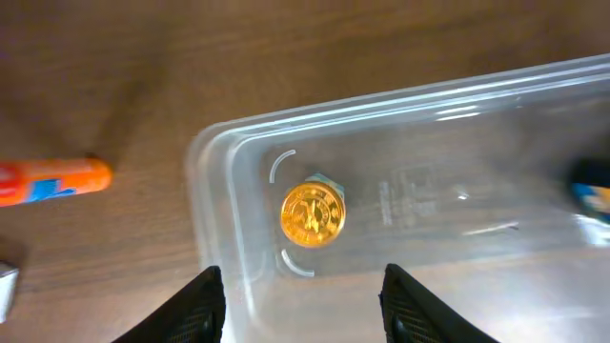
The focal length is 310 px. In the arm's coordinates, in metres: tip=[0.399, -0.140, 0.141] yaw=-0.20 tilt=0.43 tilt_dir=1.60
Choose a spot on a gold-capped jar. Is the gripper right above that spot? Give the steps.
Gold-capped jar: pixel (312, 213)
Spot straight below the gripper: (320, 222)
Offset right in the picture ~ -0.004 m
Offset up in the picture ~ 0.005 m
Picture right, in the arm's axes = (cos(yaw), sin(yaw)) = (cos(-0.20), sin(-0.20)) = (0.980, -0.199)
Picture up, in the arm's axes = (-sin(yaw), cos(yaw)) = (0.199, 0.980)
Move = offset right * picture right + offset up * picture up = -0.004 * (0.980, -0.199) + 0.005 * (0.199, 0.980) = (-0.003, 0.006) m
Target = tip + move = (0.399, -0.140) + (-0.003, 0.006) = (0.396, -0.134) m
Distance to move = sqrt((-0.003)**2 + 0.006**2) = 0.007 m
Lined up (within 0.02 m)? 0.007 < 0.02, so yes
